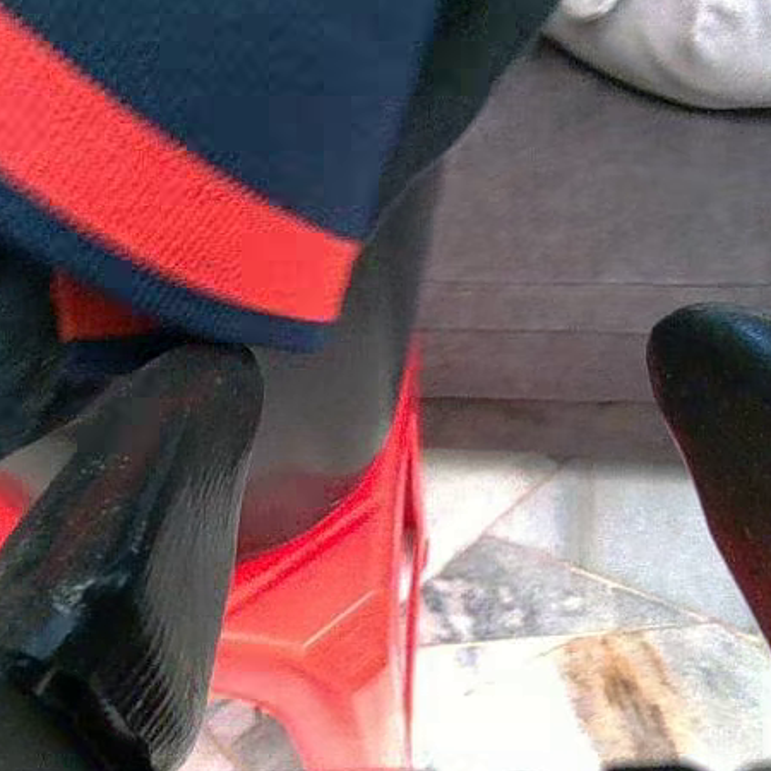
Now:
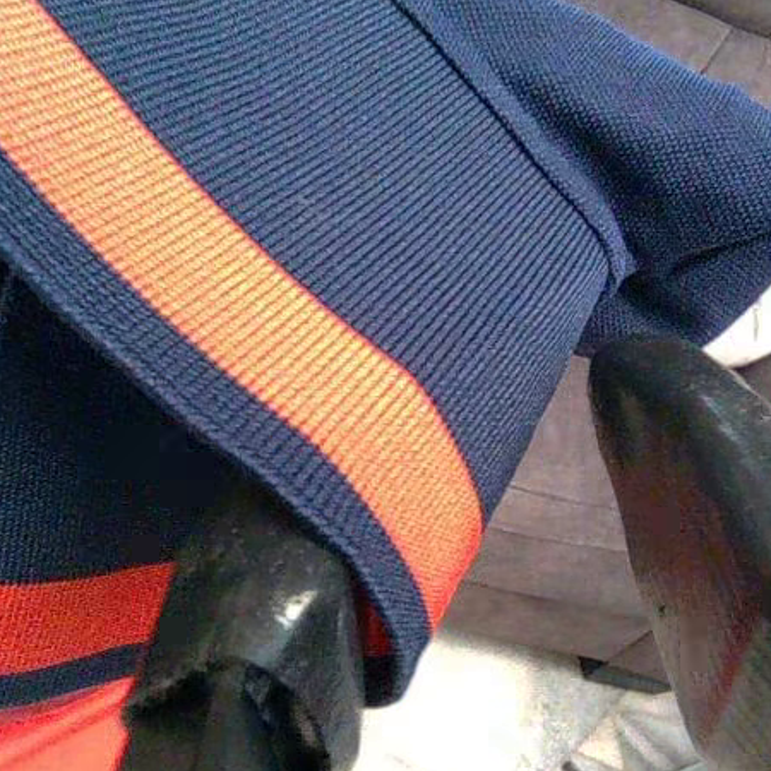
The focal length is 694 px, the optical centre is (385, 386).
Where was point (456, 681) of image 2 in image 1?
[676, 513]
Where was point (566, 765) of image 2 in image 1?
out of view
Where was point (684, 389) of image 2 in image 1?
on the gripper
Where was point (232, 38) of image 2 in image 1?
out of view
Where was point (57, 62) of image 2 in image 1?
out of view
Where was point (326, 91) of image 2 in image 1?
out of view
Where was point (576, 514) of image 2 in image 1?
[767, 300]
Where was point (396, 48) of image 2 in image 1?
out of view
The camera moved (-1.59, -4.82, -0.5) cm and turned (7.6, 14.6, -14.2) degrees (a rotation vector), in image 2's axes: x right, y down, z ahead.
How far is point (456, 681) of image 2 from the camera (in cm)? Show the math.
Same point in image 1: (676, 513)
Lens distortion: small
Corrected for the turn = (676, 513) rotated by (-7.6, -14.6, 14.2) degrees = (444, 644)
Shift in y = 644 - 681 = -37 px
Pixels from centre = 644 - 386 = 258 px
Depth = (focal length * move down - pixels from centre * move ahead) / shift = (694 * (-4.82) - 258 * (-0.5)) / (-37) = (-3345.08 - (-129)) / (-37) = -3216.08 / (-37) = 86.9 cm
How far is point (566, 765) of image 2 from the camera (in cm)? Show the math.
Same point in image 1: out of view, so can't triangulate
Estimated depth ~ 85.3 cm
